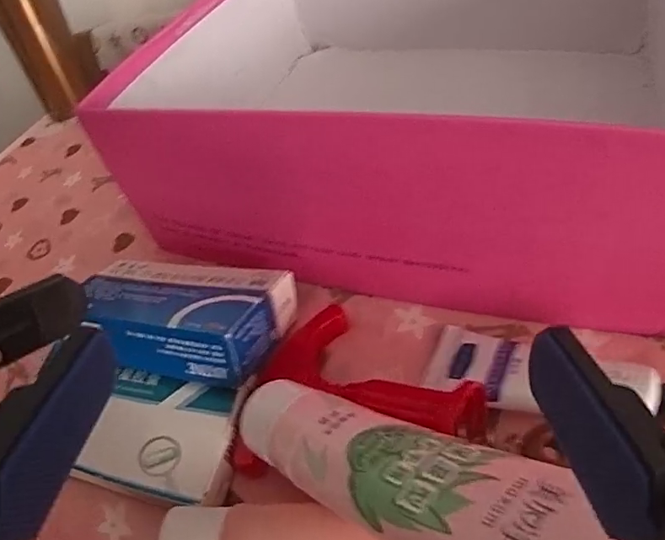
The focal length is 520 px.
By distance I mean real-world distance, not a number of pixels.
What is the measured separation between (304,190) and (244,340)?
0.213ft

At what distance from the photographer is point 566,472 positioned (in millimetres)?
123

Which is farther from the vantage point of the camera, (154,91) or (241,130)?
(154,91)

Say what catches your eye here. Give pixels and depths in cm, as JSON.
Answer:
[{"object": "small white tube", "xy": [495, 365], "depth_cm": 19.7}, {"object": "blue medicine box", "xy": [189, 322], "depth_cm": 20.6}, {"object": "empty pink box", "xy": [426, 180], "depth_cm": 17.7}, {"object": "copper tumbler", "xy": [29, 38], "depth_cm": 43.2}]

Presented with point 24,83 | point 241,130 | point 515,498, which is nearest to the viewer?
point 515,498

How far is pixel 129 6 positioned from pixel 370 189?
49.8 cm

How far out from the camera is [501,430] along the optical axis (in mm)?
191

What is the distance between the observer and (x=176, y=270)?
0.255 m

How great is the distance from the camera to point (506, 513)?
11.6 cm

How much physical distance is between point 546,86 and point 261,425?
28.6cm

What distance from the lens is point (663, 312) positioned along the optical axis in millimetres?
181

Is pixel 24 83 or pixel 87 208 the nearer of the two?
pixel 87 208

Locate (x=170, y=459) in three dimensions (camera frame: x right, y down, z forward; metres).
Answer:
(-0.063, 0.078, 0.193)

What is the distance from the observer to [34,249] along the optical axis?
0.342 m

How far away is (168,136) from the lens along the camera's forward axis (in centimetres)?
21.7

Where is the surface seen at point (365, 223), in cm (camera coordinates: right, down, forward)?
(1.3, -1.9, 20.9)

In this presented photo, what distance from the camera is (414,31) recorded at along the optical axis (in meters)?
0.380
